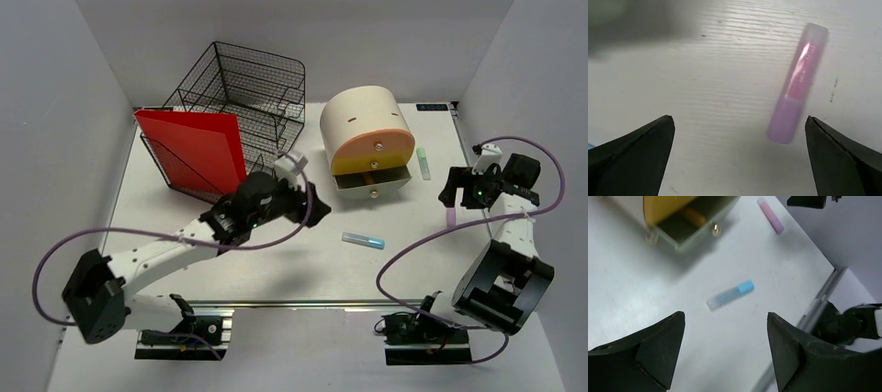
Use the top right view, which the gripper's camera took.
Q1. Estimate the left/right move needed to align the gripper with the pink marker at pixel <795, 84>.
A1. About 0.05m right.

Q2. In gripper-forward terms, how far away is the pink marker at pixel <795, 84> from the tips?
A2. 0.08m or so.

